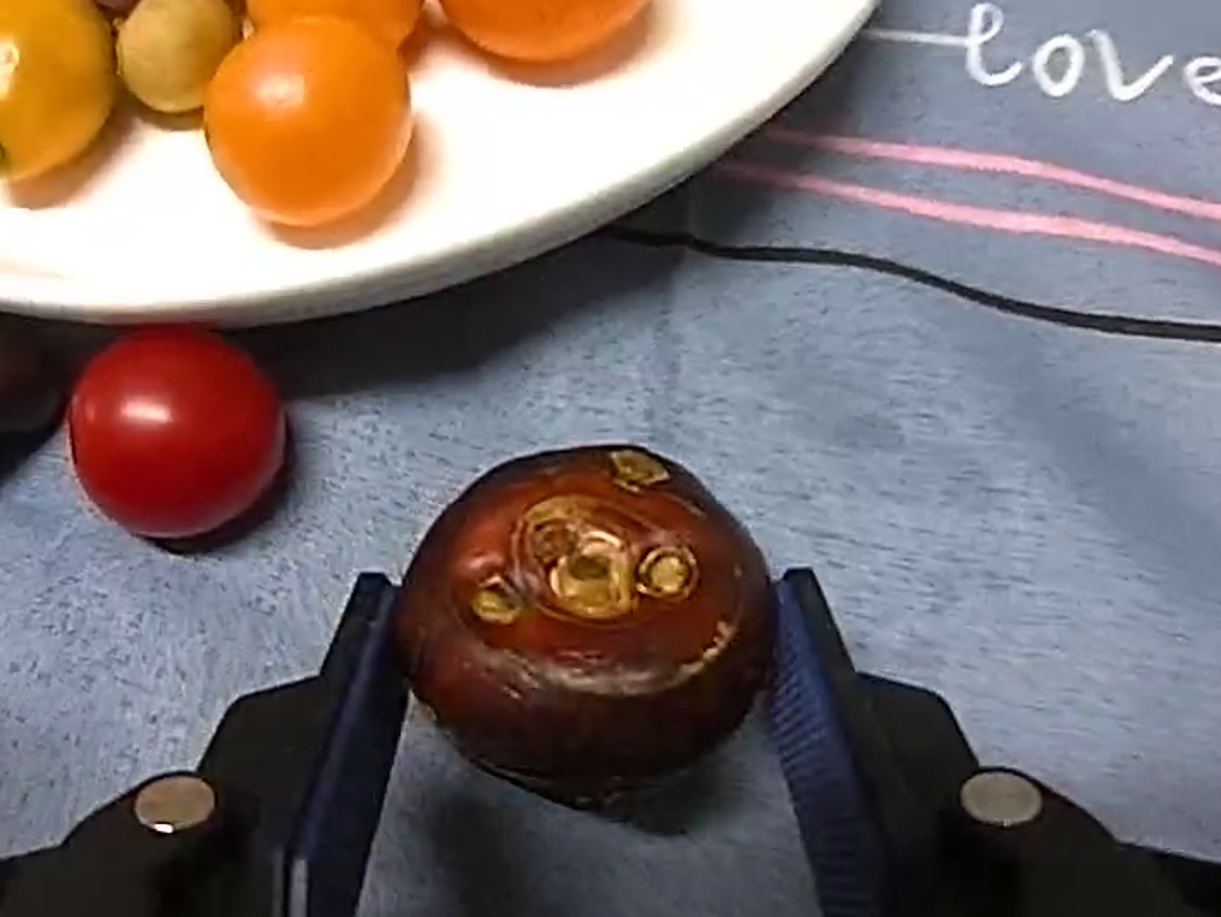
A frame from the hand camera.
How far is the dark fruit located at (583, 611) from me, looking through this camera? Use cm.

About 10.6 centimetres.

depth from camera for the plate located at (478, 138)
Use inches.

About 7.8 inches.

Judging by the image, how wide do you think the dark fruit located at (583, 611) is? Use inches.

About 1.5 inches.

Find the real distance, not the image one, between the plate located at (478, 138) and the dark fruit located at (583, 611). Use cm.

About 11.4 centimetres.

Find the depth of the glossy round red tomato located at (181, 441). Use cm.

About 14.0 centimetres.

